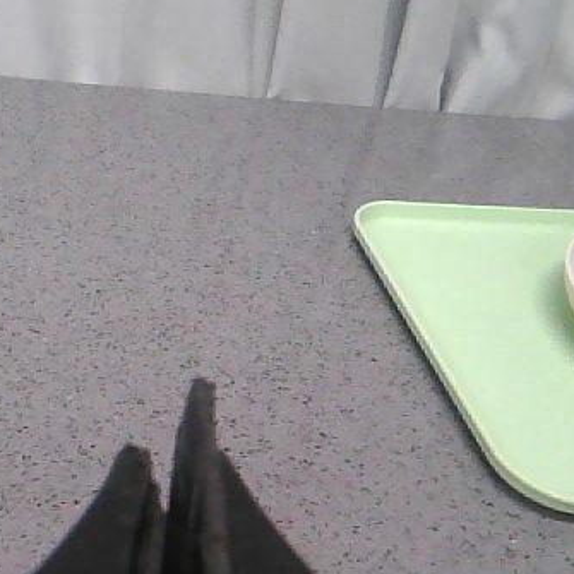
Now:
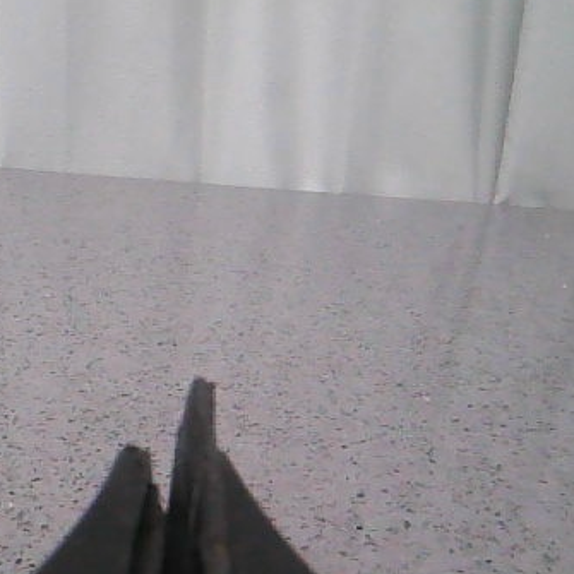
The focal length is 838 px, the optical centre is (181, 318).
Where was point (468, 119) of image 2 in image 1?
[243, 7]
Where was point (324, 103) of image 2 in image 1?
out of view
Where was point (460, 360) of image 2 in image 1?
[200, 354]
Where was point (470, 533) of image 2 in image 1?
out of view
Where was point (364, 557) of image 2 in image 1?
out of view
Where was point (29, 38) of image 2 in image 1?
out of view
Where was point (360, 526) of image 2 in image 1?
out of view
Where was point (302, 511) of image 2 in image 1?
out of view
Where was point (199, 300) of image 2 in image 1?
out of view
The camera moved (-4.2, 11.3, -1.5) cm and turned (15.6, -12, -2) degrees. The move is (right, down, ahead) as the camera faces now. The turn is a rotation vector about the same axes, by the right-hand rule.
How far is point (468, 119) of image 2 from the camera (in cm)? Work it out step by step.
In image 1: (243, 7)
Lens distortion: small
Without the rotation = (243, 7) rotated by (-15.6, 12, 2) degrees = (423, 247)
Disparity in y = 247 − 119 = 128 px
Pixels from centre = 247 − 318 = -71 px
Depth = (focal length × move down − pixels from centre × move ahead) ÷ disparity = (838 × 11.3 − (-71) × (-1.5)) ÷ 128 = (9469.4 − 106.5) ÷ 128 = 9362.9 ÷ 128 = 73.1 cm
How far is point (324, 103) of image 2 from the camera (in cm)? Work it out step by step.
In image 1: out of view, so can't triangulate
Estimated depth ≈ 73.3 cm
